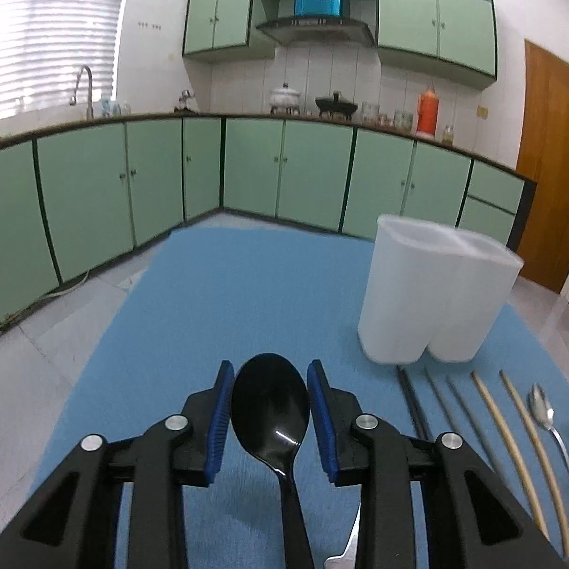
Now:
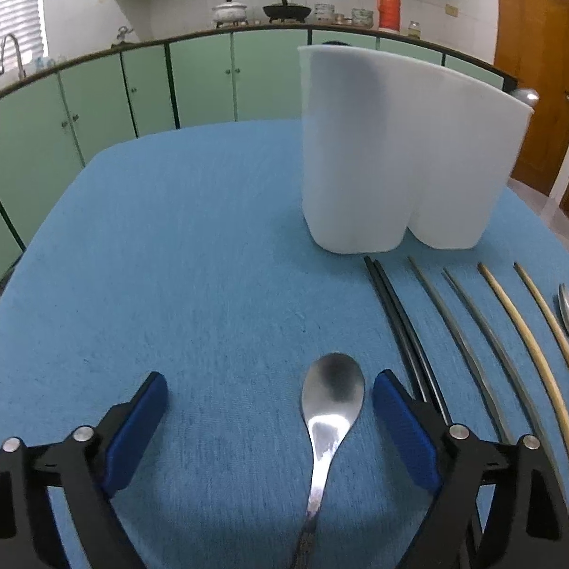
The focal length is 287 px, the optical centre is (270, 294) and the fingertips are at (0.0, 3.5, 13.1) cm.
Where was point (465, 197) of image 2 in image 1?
[466, 328]
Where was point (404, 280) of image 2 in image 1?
[420, 384]
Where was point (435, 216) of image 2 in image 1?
[445, 341]
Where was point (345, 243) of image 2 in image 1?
[385, 356]
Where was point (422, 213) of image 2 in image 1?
[437, 338]
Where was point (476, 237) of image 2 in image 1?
[472, 353]
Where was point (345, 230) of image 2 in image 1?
[387, 349]
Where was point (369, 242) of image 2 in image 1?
[401, 356]
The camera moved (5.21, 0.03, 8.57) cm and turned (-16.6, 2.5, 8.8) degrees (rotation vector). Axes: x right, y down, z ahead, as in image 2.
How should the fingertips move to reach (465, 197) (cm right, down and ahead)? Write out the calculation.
Same point in image 1: (466, 328)
Lens distortion: too large to triangulate
Depth ≈ 14.8 cm
Right of the camera ≈ 12.8 cm
Down from the camera ≈ -6.3 cm
Offset = (right, down, depth) − fingertips = (12.8, -6.3, 14.8) − (0.0, 3.5, 13.1) = (12.8, -9.8, 1.7) cm
Between the fingers? no
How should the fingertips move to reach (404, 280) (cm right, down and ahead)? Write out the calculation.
Same point in image 1: (420, 384)
Lens distortion: too large to triangulate
Depth ≈ 16.1 cm
Right of the camera ≈ 8.1 cm
Down from the camera ≈ -0.8 cm
Offset = (right, down, depth) − fingertips = (8.1, -0.8, 16.1) − (0.0, 3.5, 13.1) = (8.1, -4.3, 3.0) cm
Between the fingers? no
